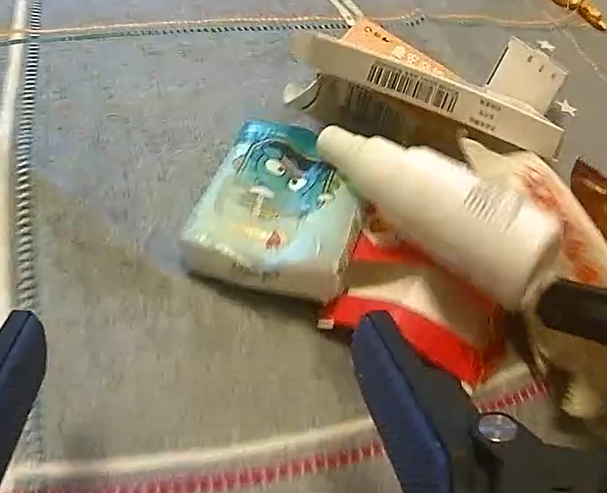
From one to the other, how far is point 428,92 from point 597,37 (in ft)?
1.09

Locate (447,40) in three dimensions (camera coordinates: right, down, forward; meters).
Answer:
(0.102, -0.134, 0.338)

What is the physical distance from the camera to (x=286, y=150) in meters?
0.21

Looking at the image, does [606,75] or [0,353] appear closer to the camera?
[0,353]

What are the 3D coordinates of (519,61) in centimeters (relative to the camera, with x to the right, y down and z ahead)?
(11.0, -8.6, 24.1)

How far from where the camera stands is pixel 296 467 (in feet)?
0.53

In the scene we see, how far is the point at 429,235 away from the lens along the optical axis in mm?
179

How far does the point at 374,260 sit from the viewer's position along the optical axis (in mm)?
190

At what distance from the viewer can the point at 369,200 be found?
0.641 ft

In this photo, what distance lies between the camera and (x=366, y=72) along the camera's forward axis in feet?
0.66

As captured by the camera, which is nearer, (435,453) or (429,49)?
(435,453)

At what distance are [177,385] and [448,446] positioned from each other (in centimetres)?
10.8

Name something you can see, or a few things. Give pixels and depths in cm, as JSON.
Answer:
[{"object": "table", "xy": [117, 296], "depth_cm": 18.1}, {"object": "pale blue tissue pack", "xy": [275, 217], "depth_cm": 18.8}]

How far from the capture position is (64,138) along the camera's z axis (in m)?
0.22

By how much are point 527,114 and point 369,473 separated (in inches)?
5.63

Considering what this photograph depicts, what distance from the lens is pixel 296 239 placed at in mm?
182

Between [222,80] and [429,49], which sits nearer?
[222,80]

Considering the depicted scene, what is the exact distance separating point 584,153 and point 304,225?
21.1 cm
